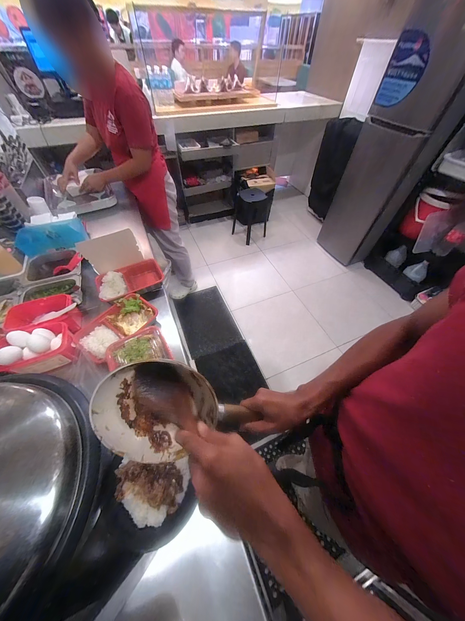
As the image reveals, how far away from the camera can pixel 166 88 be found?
1.482 meters

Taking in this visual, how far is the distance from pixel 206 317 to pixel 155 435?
117.5 centimetres

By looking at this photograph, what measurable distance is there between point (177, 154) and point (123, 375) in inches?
75.64

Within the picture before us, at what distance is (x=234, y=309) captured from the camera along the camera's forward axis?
1.580 meters

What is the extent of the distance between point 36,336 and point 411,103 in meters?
1.998

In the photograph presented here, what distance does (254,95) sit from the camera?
1.620 m

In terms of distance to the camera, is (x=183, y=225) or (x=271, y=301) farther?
(x=183, y=225)

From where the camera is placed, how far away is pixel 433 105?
1063 mm

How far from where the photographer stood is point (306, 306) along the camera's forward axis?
5.268ft

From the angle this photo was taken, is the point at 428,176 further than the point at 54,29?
Yes

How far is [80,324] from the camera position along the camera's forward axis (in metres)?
0.635

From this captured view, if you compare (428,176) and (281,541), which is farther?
(428,176)

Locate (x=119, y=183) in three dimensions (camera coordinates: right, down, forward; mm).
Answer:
(-606, -676, 1066)

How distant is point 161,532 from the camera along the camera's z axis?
33.7 centimetres

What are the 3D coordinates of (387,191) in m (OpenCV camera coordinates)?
(1.148, -0.883, 1.479)

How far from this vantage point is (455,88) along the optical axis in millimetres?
1007

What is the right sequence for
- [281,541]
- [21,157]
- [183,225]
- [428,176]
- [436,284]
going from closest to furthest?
[281,541]
[21,157]
[428,176]
[436,284]
[183,225]

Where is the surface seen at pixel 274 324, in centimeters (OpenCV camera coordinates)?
(32.4, 10.4, 152.9)

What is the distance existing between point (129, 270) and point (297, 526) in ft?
2.560

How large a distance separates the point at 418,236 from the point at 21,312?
2.168 meters

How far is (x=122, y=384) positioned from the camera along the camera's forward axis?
353 mm

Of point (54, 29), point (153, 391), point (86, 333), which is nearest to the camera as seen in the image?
point (153, 391)

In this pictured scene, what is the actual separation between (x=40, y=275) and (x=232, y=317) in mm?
1094
